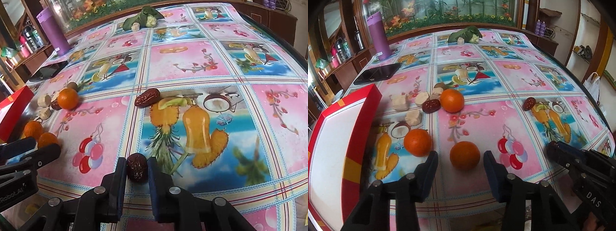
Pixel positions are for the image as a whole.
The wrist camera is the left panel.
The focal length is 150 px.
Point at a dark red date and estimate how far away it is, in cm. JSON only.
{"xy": [136, 171], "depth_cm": 11.6}
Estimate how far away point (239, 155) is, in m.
0.107
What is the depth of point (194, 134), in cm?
13.5
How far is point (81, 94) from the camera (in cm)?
24.5
